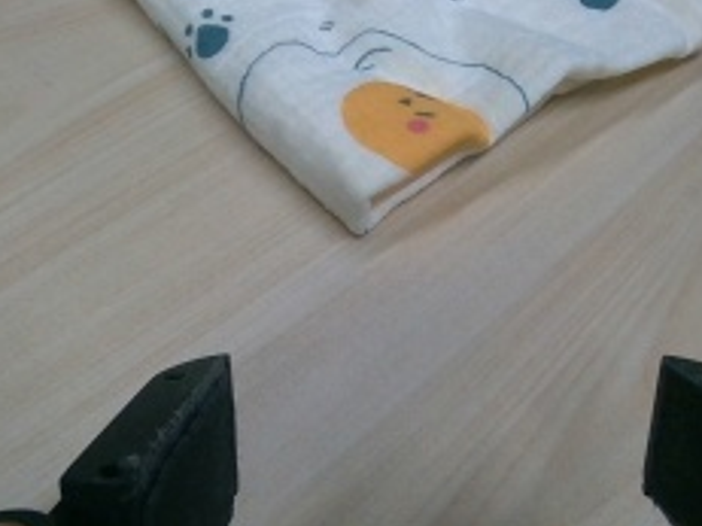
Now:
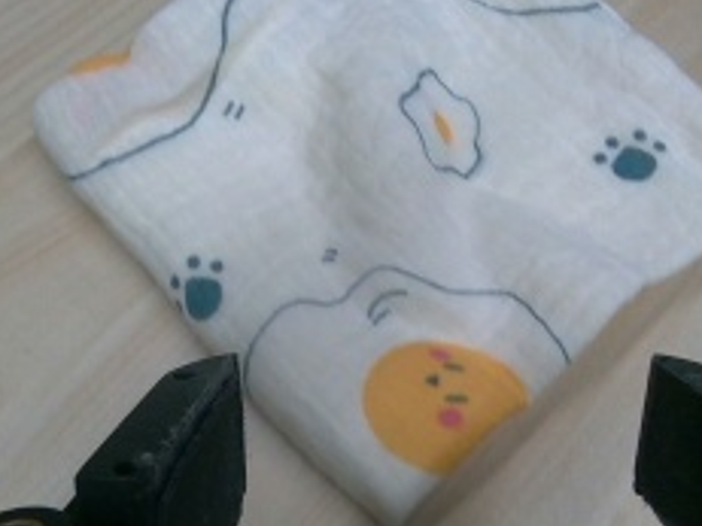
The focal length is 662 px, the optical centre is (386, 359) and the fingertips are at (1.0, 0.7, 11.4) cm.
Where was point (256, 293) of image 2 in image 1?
[259, 34]
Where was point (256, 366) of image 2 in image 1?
[252, 85]
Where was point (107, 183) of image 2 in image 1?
out of view
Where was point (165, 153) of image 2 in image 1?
out of view
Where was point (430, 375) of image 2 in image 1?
[403, 98]
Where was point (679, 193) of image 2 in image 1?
[637, 17]
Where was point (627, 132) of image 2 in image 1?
out of view
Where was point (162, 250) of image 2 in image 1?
[180, 5]
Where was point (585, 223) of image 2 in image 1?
[553, 31]
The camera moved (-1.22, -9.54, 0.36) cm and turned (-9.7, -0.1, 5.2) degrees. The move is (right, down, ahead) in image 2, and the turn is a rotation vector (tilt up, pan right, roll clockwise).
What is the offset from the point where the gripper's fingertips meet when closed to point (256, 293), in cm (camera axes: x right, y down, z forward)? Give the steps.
Same point in image 1: (259, 34)
Lens distortion: small
With the camera's turn undone = (259, 34) rotated by (9.7, 0.1, -5.2) degrees = (209, -104)
Disparity in y = -104 - 293 = -397 px
Pixels from centre = -104 - 359 = -463 px
Depth = (focal length * move down - pixels from centre * move ahead) / disparity = (662 * (-9.54) - (-463) * 0.36) / (-397) = (-6315.48 - (-166.68)) / (-397) = -6148.8 / (-397) = 15.5 cm
Right of the camera = (x - centre x) * depth / focal length = (256 - 386) * 15.5 / 662 = -3.0 cm
Down from the camera = (y - centre y) * depth / focal length = (293 - 359) * 15.5 / 662 = -1.5 cm
From the fingertips = (right, down, depth) - fingertips = (-3.0, -1.5, 15.5) - (1.0, 0.7, 11.4) = (-4.0, -2.2, 4.1) cm
Would closing now pinch that exact spot? no
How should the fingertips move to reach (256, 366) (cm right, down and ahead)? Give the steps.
Same point in image 1: (252, 85)
Lens distortion: small
With the camera's turn undone = (252, 85) rotated by (9.7, 0.1, -5.2) degrees = (209, -42)
Disparity in y = -42 - 366 = -408 px
Pixels from centre = -42 - 359 = -401 px
Depth = (focal length * move down - pixels from centre * move ahead) / disparity = (662 * (-9.54) - (-401) * 0.36) / (-408) = (-6315.48 - (-144.36)) / (-408) = -6171.12 / (-408) = 15.1 cm
Right of the camera = (x - centre x) * depth / focal length = (256 - 386) * 15.1 / 662 = -3.0 cm
Down from the camera = (y - centre y) * depth / focal length = (366 - 359) * 15.1 / 662 = 0.2 cm
From the fingertips = (right, down, depth) - fingertips = (-3.0, 0.2, 15.1) - (1.0, 0.7, 11.4) = (-4.0, -0.5, 3.7) cm
Would closing now pinch that exact spot? no
